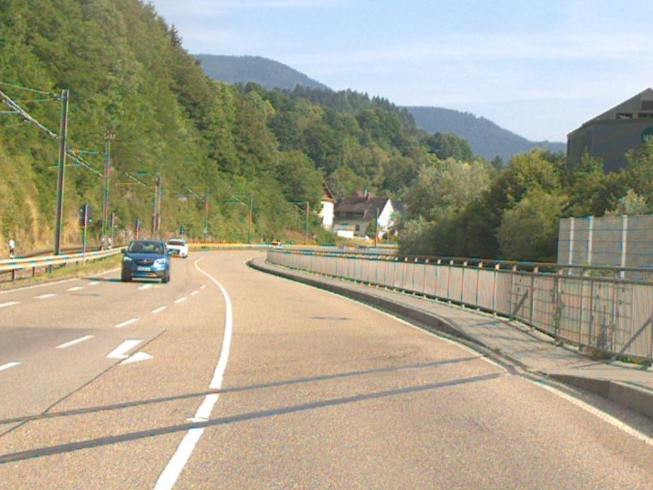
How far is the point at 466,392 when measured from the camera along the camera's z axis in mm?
15891

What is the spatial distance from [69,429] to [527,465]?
3999 millimetres

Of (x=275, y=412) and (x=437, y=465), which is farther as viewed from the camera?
(x=275, y=412)

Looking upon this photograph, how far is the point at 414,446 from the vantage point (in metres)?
11.8

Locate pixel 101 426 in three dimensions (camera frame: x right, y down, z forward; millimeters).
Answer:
(-1932, 1492, 12704)

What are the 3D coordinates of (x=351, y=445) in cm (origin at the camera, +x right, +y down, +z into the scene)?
(21, 153, 1169)

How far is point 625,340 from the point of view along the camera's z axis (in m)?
21.6

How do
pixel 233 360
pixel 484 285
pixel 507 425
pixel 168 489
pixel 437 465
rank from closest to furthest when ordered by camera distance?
pixel 168 489 < pixel 437 465 < pixel 507 425 < pixel 233 360 < pixel 484 285

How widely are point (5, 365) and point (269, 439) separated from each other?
7.26 metres

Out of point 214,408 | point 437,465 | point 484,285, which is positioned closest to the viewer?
point 437,465

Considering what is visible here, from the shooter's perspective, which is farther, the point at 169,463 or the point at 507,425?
the point at 507,425

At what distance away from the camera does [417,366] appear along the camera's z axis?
19.5 meters

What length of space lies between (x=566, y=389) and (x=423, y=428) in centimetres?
405

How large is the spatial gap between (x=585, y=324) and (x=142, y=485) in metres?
15.5

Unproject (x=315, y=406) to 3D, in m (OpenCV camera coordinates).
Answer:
(-0.11, 1.54, 14.63)

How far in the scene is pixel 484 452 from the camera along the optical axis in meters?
11.4

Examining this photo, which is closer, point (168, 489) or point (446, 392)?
point (168, 489)

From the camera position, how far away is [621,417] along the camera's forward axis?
13792 mm

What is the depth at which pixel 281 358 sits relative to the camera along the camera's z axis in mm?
20006

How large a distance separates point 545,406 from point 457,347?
8.31 metres

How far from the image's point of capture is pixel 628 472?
10451 mm

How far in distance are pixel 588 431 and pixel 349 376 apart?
17.3ft

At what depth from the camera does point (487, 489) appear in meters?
9.77
